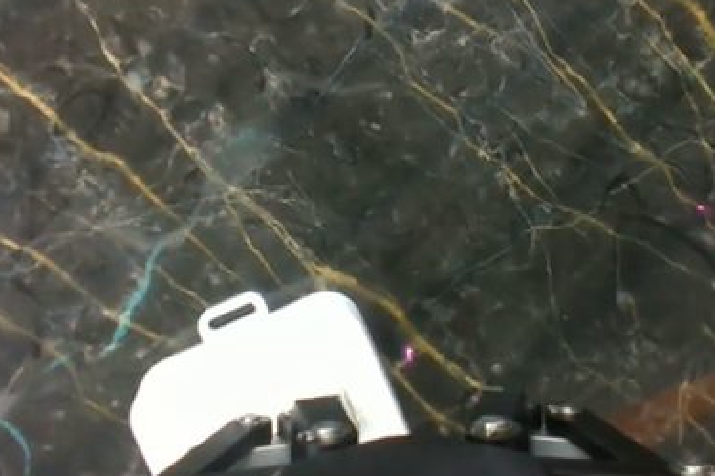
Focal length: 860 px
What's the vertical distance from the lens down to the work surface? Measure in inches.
It's 11.3 inches up.
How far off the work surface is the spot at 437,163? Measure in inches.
It's 0.0 inches up.
